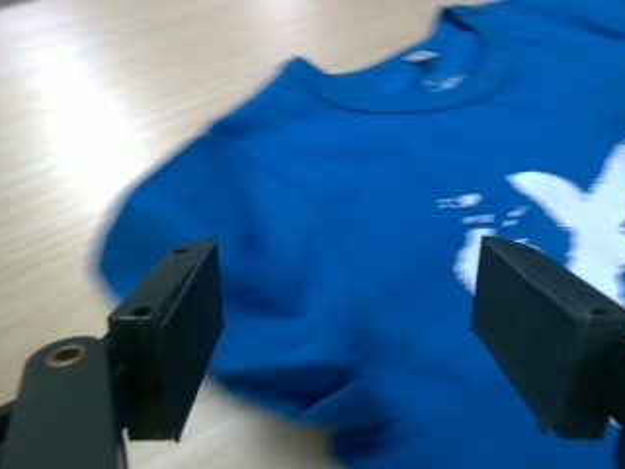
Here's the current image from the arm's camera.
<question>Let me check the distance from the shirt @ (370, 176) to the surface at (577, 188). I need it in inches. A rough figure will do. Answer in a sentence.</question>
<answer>From the shirt @ (370, 176) to the surface at (577, 188) it is 4 inches.</answer>
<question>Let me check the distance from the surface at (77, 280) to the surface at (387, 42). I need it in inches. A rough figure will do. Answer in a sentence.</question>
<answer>From the surface at (77, 280) to the surface at (387, 42) it is 9 inches.</answer>
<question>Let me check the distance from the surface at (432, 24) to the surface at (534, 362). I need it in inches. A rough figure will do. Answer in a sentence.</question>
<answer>From the surface at (432, 24) to the surface at (534, 362) it is 11 inches.</answer>
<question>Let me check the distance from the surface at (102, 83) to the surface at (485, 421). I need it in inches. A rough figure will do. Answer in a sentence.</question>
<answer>From the surface at (102, 83) to the surface at (485, 421) it is 11 inches.</answer>
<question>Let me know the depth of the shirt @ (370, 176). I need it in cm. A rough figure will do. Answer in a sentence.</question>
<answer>From where the picture was taken, the shirt @ (370, 176) is about 20 centimeters away.</answer>
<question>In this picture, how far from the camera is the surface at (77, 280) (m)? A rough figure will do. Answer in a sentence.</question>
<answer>The depth of the surface at (77, 280) is 0.18 meters.</answer>
